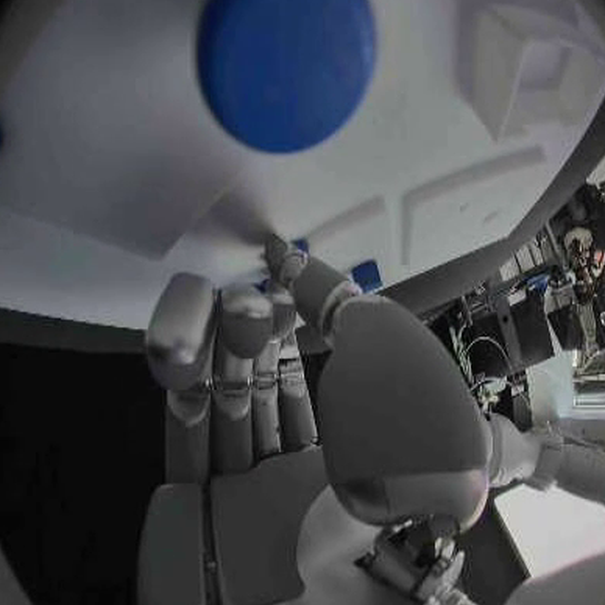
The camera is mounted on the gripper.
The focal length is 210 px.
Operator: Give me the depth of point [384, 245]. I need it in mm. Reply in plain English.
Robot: Point [384, 245] is at a depth of 152 mm.
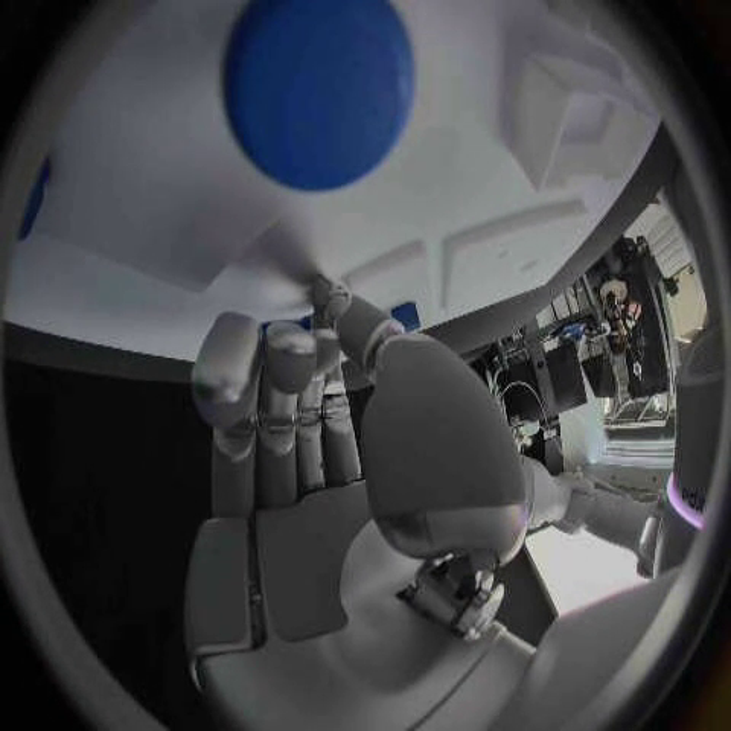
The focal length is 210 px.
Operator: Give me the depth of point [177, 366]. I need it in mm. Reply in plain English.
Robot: Point [177, 366] is at a depth of 167 mm.
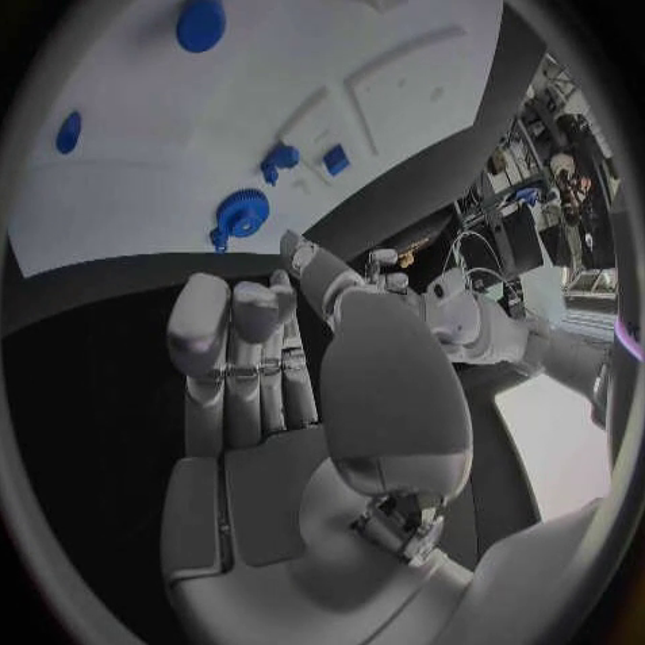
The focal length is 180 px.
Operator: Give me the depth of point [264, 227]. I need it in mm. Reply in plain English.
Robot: Point [264, 227] is at a depth of 240 mm.
